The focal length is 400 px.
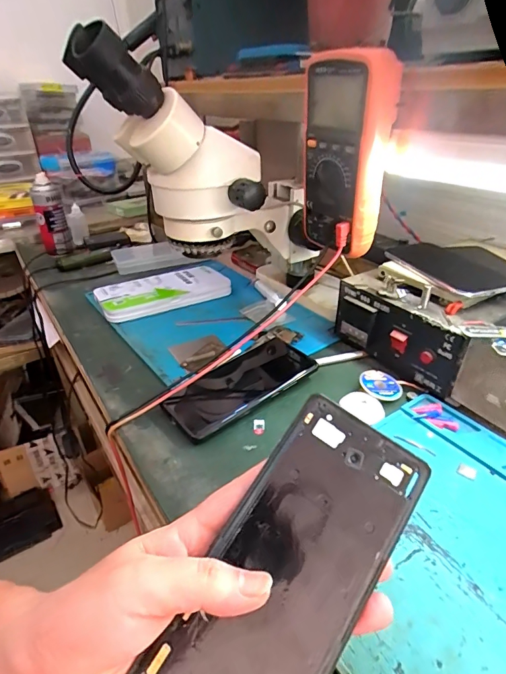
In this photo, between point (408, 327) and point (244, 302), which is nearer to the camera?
point (408, 327)

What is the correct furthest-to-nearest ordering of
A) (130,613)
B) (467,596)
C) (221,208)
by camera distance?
(221,208) → (467,596) → (130,613)

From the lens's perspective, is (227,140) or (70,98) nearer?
(227,140)

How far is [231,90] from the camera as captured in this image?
0.56 meters

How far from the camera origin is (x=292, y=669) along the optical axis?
0.599 feet

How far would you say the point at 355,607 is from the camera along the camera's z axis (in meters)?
0.19

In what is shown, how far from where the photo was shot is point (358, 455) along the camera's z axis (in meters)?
0.22

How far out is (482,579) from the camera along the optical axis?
27.0 centimetres

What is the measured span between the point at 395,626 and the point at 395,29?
0.55 meters

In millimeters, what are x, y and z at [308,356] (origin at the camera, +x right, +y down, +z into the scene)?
(69, 25, 504)

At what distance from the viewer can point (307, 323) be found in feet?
1.87

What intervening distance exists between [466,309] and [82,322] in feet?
1.66

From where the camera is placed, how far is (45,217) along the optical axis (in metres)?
0.79

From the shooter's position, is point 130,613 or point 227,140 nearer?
point 130,613

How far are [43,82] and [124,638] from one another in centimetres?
116.0

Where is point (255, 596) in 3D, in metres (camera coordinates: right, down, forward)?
(0.001, 0.115, 0.180)

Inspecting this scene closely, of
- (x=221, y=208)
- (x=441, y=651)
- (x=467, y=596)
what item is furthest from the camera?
(x=221, y=208)

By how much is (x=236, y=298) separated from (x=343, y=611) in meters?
0.49

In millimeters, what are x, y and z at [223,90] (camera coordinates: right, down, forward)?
(-41, -348, 570)

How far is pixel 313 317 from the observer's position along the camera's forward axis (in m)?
0.57

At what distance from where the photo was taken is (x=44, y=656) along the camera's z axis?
173 millimetres

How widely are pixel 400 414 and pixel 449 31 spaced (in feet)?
1.10

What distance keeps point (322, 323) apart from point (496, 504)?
0.31m
